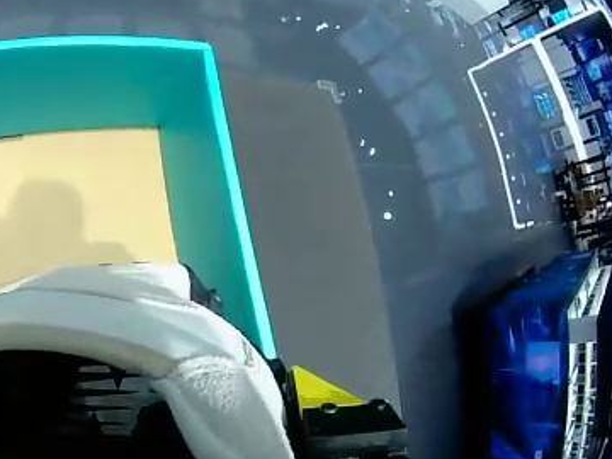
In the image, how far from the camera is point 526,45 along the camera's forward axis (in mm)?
4173

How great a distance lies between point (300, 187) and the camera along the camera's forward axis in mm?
451

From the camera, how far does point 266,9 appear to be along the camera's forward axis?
0.546 metres

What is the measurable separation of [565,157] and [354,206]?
5.290m

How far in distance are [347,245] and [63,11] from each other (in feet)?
1.576

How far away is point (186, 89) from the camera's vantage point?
0.276m

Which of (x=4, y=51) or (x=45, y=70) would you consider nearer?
(x=4, y=51)

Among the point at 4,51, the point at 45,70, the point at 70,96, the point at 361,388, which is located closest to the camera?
the point at 4,51

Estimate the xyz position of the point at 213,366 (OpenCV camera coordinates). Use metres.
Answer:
(-0.018, 0.027, 0.067)

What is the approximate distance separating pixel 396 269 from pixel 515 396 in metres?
1.080

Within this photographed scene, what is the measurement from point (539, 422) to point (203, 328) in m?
2.117

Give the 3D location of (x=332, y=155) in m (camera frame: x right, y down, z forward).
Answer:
(0.038, -0.104, 0.498)

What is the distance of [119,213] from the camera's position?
0.306 m

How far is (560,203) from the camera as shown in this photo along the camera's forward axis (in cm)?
374.7

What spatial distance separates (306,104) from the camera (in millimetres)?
490

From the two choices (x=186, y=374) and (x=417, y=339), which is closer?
(x=186, y=374)

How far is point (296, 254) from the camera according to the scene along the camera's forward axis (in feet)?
1.398

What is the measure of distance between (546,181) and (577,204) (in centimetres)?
109.3

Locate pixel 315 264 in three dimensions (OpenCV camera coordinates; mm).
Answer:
(12, 42, 440)

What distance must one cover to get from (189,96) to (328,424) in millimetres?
272

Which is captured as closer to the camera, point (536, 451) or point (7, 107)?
point (7, 107)

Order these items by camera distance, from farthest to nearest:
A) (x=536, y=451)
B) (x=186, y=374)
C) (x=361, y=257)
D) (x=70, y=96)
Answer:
1. (x=536, y=451)
2. (x=361, y=257)
3. (x=70, y=96)
4. (x=186, y=374)

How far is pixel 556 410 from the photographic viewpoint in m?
1.353
